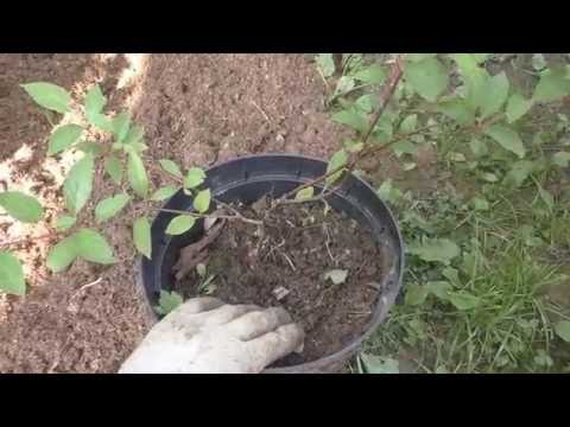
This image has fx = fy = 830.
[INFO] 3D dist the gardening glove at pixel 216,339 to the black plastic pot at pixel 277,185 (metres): 0.248
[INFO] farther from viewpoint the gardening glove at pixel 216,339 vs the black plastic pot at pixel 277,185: black plastic pot
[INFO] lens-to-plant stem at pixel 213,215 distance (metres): 0.860
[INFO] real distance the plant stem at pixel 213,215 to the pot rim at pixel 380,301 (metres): 0.201
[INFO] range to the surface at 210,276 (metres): 0.919
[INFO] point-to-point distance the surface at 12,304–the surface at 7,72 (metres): 0.342
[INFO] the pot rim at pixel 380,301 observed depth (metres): 0.887
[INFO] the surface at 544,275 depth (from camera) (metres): 0.979
